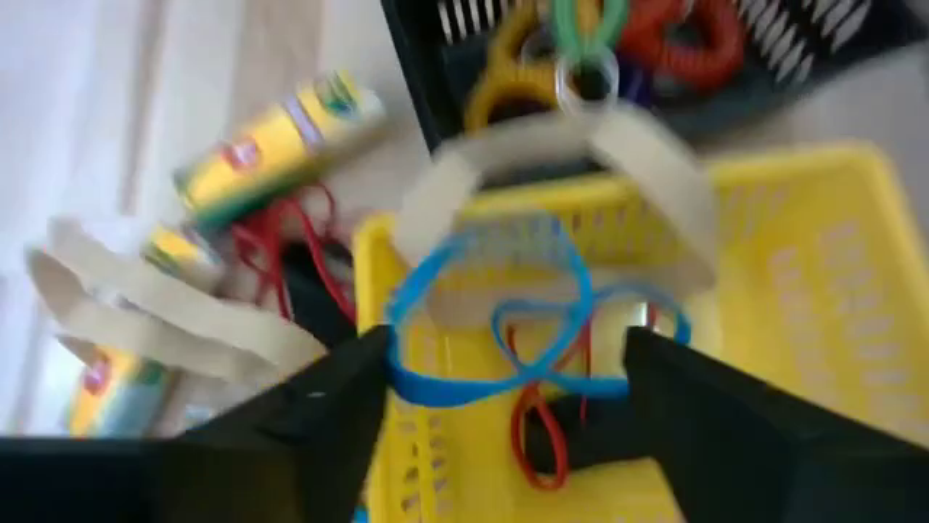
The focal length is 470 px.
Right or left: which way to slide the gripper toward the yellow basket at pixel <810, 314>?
It's right for the yellow basket at pixel <810, 314>.
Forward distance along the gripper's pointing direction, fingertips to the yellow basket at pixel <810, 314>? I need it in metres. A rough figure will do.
Roughly 0.04m ahead of the tips.
